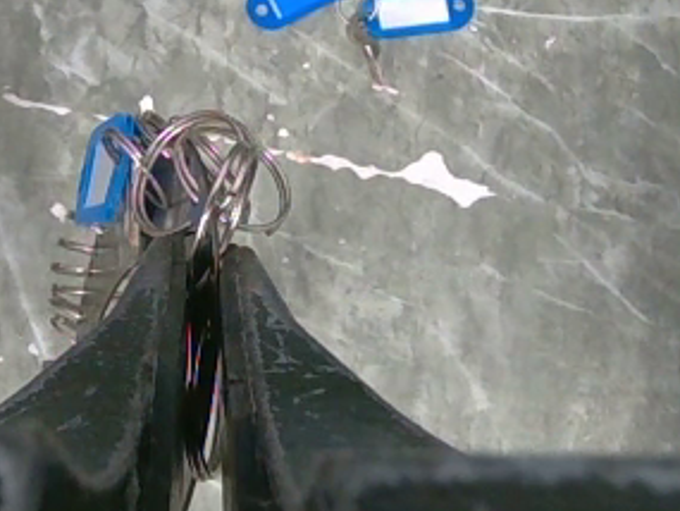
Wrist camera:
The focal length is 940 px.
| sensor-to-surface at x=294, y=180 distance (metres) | 0.400 |
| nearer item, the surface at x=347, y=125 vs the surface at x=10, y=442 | surface at x=10, y=442 |
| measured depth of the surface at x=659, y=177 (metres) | 0.411 |
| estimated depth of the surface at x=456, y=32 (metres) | 0.407 |
